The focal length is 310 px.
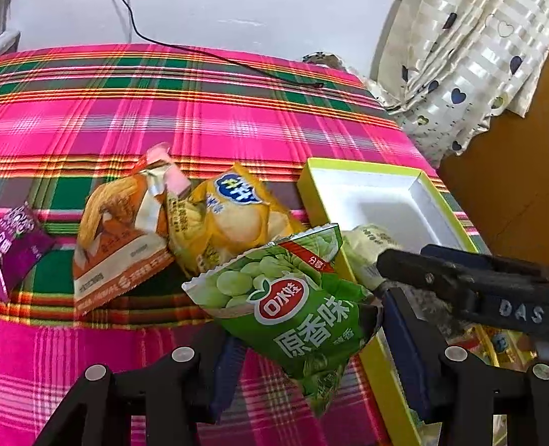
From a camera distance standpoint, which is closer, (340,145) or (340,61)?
(340,145)

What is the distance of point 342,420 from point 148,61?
510mm

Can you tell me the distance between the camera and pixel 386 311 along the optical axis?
10.5 centimetres

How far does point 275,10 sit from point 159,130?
1.733 feet

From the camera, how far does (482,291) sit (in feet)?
0.345

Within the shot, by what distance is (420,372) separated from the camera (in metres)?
0.069

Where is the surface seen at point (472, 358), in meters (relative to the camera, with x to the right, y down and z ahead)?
(0.054, 0.039, 0.067)

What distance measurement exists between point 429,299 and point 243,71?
42.8 cm

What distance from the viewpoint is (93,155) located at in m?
0.257

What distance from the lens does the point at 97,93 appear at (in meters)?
0.323

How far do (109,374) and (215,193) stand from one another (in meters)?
0.141

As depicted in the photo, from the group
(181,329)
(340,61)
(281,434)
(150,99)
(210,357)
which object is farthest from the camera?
(340,61)

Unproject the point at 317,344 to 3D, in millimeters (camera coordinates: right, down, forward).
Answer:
(13, 40, 94)

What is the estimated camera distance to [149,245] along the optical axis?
15.4 cm

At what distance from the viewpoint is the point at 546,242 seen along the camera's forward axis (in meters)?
0.651

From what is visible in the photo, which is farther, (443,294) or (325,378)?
(443,294)

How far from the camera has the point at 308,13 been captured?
24.86 inches

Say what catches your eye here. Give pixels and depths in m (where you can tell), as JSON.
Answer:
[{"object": "orange bag", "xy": [118, 241], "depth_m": 0.155}, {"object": "yellow bag", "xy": [228, 219], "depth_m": 0.182}, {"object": "small purple packet", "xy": [9, 246]}, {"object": "bench", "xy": [216, 121], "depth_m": 0.342}, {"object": "crinkled green foil bag", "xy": [289, 310], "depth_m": 0.091}]
